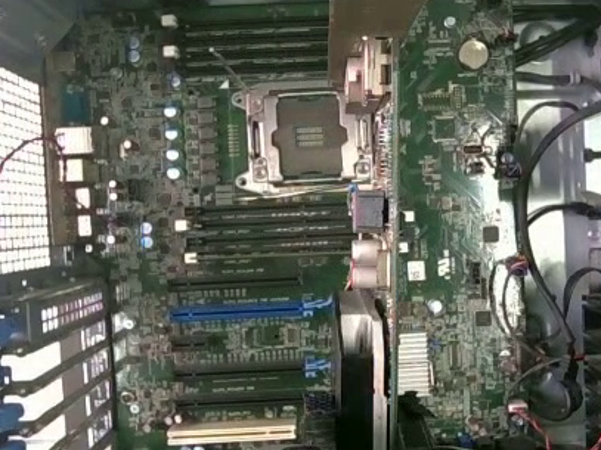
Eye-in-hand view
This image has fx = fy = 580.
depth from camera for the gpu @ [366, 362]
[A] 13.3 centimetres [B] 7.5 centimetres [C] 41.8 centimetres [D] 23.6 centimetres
[A] 13.3 centimetres

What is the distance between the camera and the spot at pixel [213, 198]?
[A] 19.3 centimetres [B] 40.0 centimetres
[B] 40.0 centimetres

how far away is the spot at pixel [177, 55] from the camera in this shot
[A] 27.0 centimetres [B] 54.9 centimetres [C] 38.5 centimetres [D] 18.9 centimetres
[C] 38.5 centimetres

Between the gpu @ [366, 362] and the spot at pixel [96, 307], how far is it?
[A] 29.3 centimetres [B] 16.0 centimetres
[A] 29.3 centimetres

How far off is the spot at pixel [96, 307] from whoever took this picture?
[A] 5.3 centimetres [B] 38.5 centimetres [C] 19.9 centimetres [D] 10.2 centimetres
[B] 38.5 centimetres

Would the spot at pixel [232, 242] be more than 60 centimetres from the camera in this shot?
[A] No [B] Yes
[A] No

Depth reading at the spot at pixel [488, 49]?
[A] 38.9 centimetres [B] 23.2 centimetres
[A] 38.9 centimetres

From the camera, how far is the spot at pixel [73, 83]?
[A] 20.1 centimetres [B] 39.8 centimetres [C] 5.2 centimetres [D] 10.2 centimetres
[B] 39.8 centimetres

